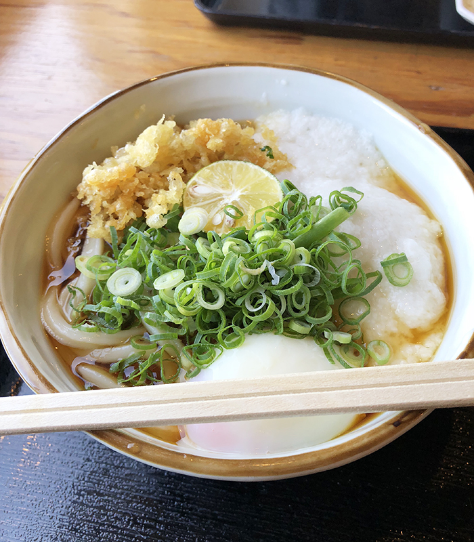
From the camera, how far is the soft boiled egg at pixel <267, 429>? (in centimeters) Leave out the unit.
16.8
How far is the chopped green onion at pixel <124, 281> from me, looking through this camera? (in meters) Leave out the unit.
0.196
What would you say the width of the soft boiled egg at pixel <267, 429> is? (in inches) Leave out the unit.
2.0
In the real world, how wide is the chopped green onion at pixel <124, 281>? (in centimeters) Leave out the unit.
1.3
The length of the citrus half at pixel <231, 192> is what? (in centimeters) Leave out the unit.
3.8
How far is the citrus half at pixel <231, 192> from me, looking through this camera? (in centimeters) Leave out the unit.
20.8
